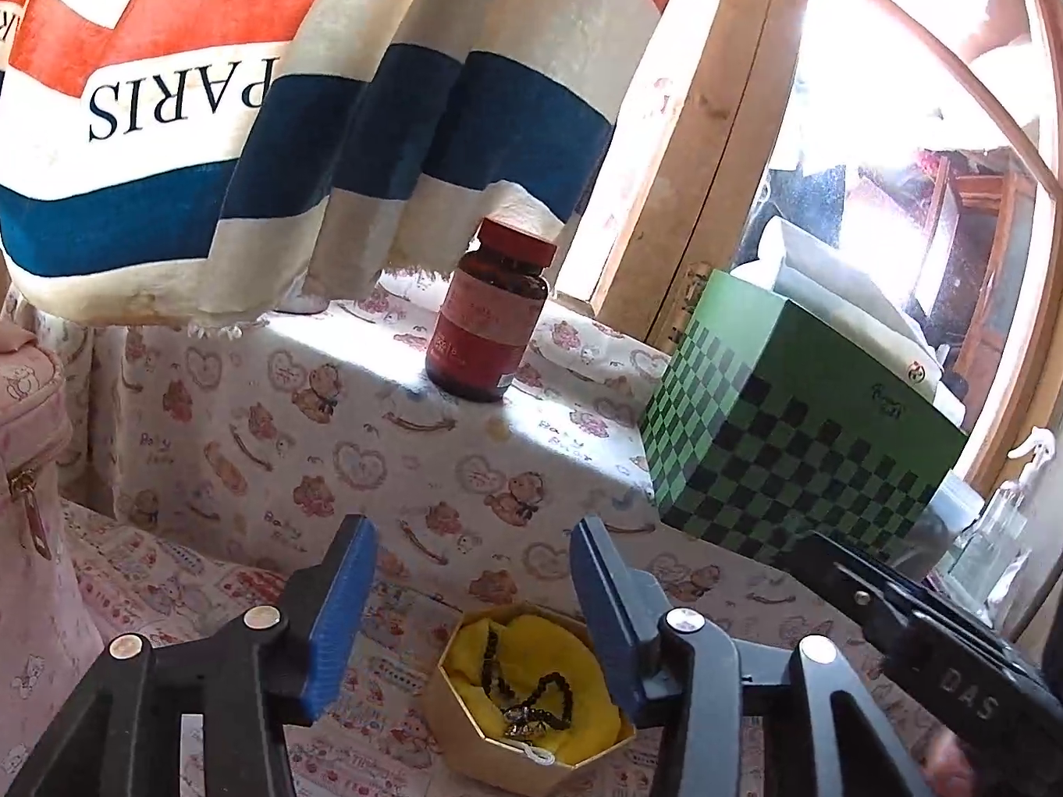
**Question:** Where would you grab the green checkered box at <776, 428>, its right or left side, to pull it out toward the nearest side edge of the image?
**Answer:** right

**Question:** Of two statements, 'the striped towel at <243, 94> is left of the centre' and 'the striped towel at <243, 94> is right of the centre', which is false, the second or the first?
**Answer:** the second

